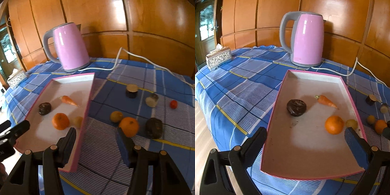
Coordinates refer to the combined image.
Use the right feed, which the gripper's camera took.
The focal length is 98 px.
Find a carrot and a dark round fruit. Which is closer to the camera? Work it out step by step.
Carrot: pixel (326, 101), depth ≈ 24.4 cm
Dark round fruit: pixel (296, 105), depth ≈ 20.9 cm
Compare the depths: 20.9 < 24.4
Closer: dark round fruit
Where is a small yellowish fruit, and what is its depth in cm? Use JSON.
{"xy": [351, 123], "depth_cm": 19.3}
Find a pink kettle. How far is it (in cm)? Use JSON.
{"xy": [305, 38], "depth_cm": 32.4}
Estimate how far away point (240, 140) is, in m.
0.156
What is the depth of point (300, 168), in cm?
13.7
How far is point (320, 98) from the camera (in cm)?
24.4
